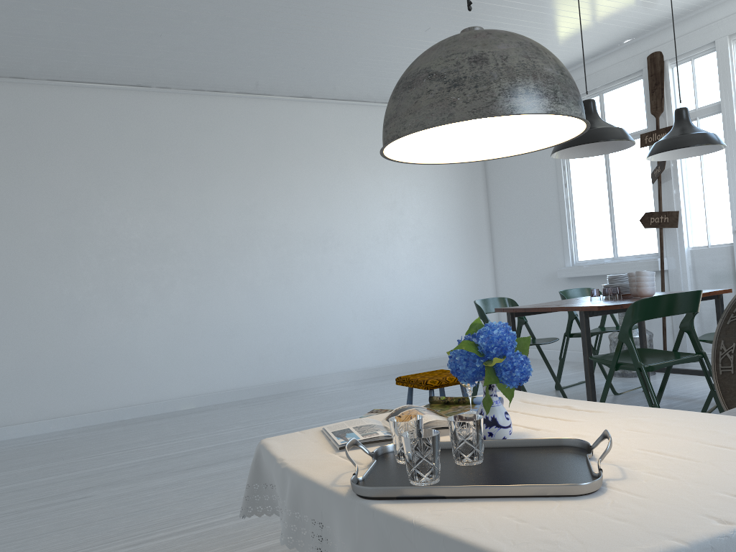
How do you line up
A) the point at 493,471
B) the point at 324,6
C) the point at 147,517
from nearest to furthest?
1. the point at 493,471
2. the point at 147,517
3. the point at 324,6

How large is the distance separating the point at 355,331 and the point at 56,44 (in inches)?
182

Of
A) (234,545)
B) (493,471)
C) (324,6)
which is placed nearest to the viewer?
(493,471)

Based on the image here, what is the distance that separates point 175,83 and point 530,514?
22.8 feet

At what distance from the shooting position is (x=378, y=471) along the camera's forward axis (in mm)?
1655

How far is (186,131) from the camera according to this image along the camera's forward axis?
24.3 ft

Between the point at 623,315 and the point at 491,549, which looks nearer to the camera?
the point at 491,549

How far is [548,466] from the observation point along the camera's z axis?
1.57m

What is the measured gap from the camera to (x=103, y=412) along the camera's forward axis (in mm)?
6826

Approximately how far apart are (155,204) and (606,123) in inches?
190

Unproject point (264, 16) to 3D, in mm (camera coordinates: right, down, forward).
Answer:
(-915, -2407, 5652)

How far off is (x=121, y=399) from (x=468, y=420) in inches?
239

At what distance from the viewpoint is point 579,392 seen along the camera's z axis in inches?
243

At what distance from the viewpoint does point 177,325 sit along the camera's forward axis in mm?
7256

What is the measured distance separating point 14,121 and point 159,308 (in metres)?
2.42

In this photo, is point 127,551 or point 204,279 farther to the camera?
point 204,279

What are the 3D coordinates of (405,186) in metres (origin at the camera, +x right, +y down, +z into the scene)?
(0.52, -1.40, 8.80)

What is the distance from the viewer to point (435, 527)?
126 centimetres

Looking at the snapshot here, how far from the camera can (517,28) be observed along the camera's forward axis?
21.2 feet

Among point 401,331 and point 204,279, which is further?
point 401,331

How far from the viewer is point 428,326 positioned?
888 cm

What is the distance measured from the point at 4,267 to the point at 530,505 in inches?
258

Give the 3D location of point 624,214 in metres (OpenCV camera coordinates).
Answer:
(3.00, -0.85, 7.45)
